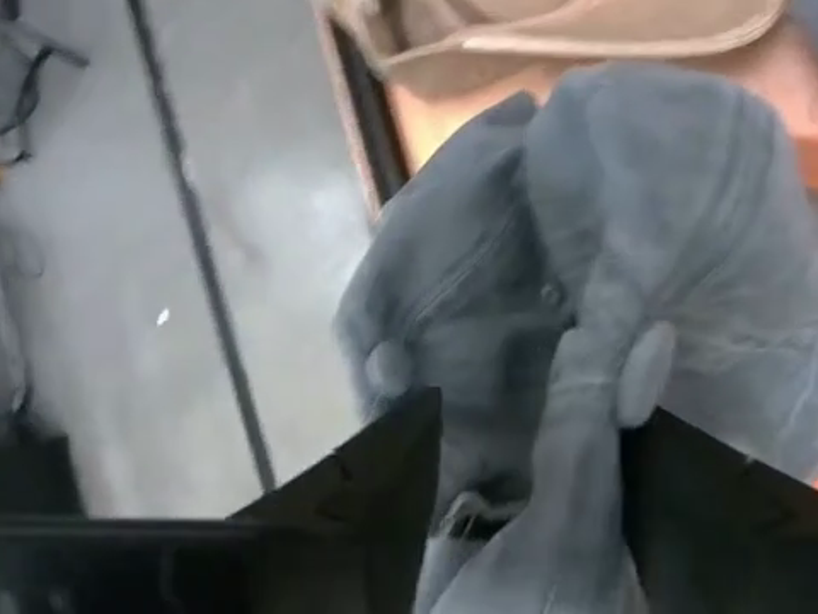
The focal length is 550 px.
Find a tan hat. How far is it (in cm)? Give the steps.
Pixel: (442, 45)
Opposite edges: (362, 47), (733, 47)
Apparent size = 733 − 362 = 371 px
Physical size ≈ 17.8 cm
Depth = focal length × physical size / apparent size = 550 × 17.8 / 371 = 26.4 cm
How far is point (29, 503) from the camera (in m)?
2.103
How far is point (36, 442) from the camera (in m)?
2.259
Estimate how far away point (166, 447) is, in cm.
188.5
